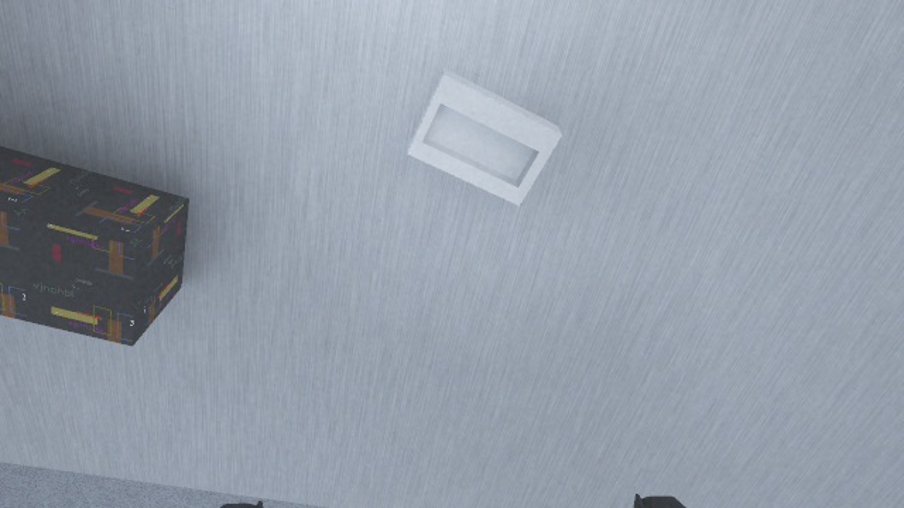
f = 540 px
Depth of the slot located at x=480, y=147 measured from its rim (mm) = 11
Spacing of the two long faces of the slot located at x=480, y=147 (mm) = 24
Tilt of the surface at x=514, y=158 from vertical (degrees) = 90
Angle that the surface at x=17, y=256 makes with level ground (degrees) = 0
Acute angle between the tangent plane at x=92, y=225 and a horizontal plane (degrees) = 90
